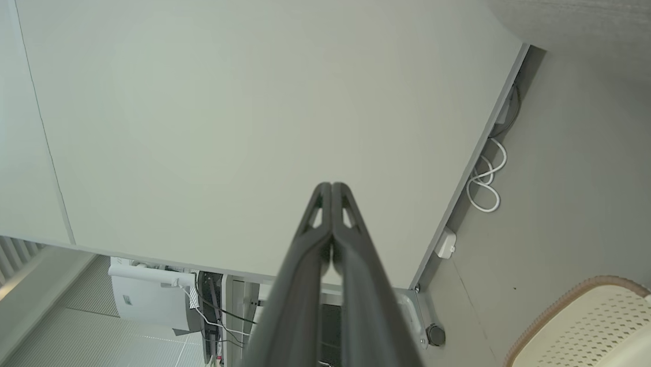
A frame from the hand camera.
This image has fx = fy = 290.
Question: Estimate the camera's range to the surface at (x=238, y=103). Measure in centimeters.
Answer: 70.6 centimeters

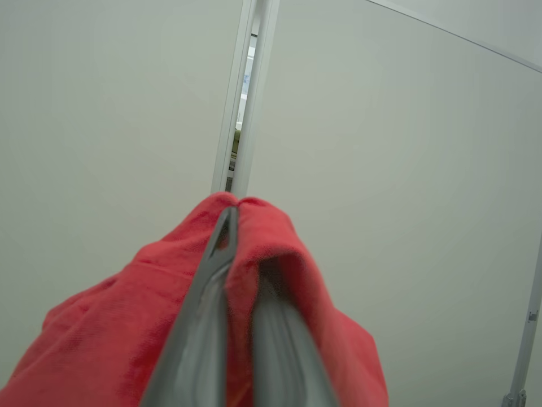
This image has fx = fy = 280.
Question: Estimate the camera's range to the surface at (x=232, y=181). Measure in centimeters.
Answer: 60.8 centimeters

